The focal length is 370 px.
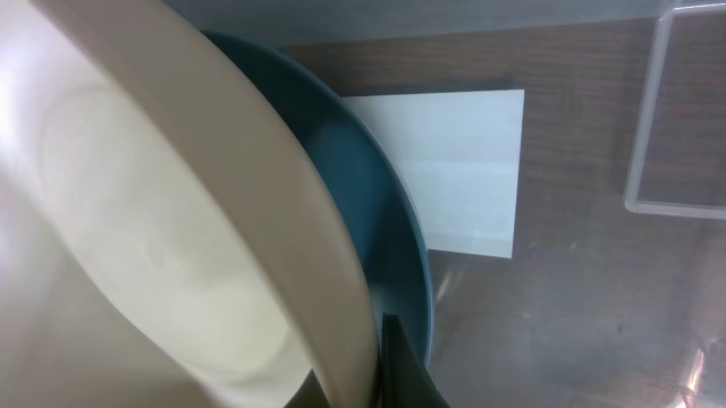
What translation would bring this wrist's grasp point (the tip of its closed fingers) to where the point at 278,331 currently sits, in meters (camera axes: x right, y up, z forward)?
(-0.027, -0.008, 0.027)

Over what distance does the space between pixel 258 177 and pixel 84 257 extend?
5.01 inches

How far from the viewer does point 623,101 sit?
5.37 inches

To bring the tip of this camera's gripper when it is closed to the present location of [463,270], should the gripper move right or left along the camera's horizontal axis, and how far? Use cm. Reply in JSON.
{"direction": "right", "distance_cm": 5.0}

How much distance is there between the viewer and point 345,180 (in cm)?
17.8

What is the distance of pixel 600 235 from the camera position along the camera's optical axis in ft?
0.493

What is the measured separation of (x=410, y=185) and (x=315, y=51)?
7.9cm

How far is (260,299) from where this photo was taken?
0.119m

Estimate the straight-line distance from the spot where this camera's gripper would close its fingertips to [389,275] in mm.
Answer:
84

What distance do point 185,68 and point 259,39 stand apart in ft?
0.440

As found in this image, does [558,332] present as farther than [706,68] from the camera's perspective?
Yes

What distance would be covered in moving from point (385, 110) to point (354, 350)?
0.402 ft

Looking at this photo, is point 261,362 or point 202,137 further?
point 261,362

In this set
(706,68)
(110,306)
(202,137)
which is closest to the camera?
(202,137)

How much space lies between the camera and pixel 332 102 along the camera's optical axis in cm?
17.4

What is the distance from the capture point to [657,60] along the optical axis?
13.0 centimetres

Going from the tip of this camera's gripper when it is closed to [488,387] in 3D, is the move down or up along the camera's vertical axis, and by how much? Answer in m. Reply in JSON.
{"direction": "down", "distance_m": 0.059}

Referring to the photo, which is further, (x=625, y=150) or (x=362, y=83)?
(x=362, y=83)

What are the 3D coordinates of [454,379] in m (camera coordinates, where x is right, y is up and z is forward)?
(0.050, -0.093, 0.192)

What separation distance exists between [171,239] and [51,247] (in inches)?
2.72

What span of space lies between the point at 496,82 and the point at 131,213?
5.81 inches

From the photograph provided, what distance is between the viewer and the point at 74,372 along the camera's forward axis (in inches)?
6.15

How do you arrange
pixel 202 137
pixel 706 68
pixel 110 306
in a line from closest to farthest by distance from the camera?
pixel 202 137 → pixel 706 68 → pixel 110 306

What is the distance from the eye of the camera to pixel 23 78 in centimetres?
11.7

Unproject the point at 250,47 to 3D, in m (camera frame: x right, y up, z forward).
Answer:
(-0.052, 0.074, 0.173)

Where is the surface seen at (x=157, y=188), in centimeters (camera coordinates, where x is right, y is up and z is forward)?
(-6.5, 0.4, 11.7)

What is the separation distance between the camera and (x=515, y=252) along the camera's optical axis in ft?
0.541
